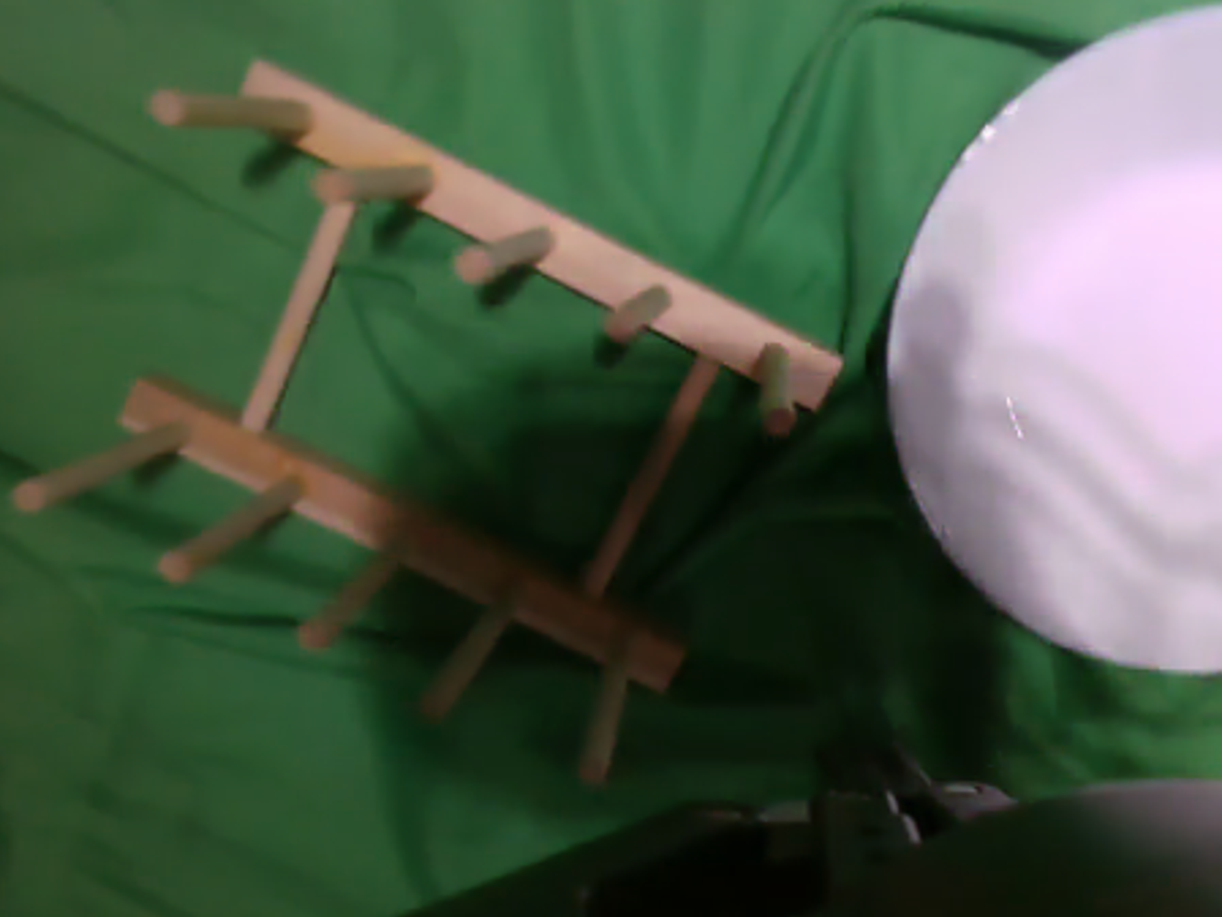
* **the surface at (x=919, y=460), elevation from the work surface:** 2.4 centimeters.
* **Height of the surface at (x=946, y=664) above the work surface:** 0.0 centimeters.
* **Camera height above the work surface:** 41.9 centimeters.
